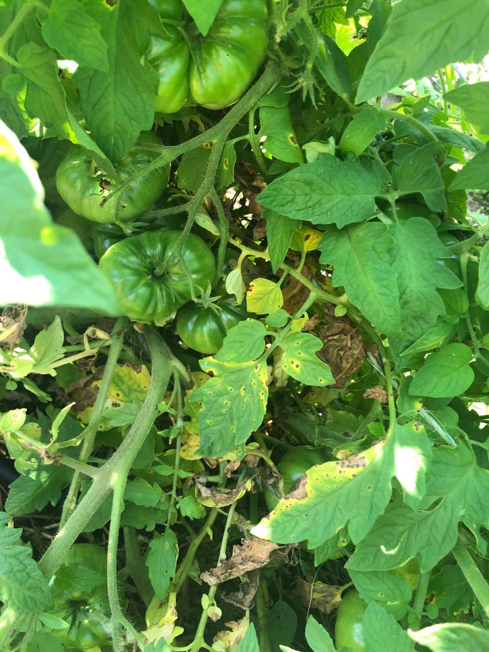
Q: Does the pale green leaf at pixel <327, 191> stretch wider than 90 mm?
A: no
Q: Does the large green tomato at pixel <152, 275> stretch wider than 34 mm?
A: yes
Q: Does the dead leaf at pixel <243, 560> stretch wider than 10 mm?
A: yes
Q: Does the thick green stem at pixel <115, 461> stretch wider than 30 mm?
A: no
